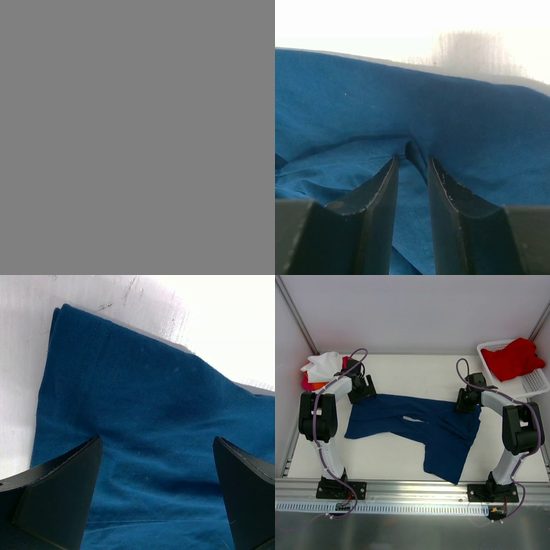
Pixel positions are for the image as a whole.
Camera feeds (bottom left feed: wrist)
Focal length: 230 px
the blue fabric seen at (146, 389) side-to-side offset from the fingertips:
0.6 centimetres to the left
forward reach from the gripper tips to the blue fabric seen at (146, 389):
2.6 centimetres
